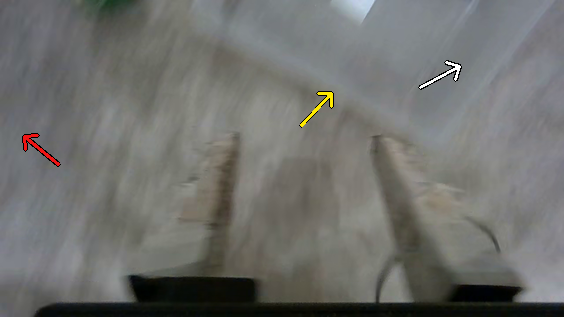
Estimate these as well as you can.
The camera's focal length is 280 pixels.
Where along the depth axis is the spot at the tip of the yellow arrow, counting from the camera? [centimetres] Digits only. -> 34.5
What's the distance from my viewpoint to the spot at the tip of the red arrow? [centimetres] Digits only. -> 34.1
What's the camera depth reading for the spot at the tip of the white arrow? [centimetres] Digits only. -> 34.4
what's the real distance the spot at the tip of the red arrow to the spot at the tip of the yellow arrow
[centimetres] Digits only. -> 37.1
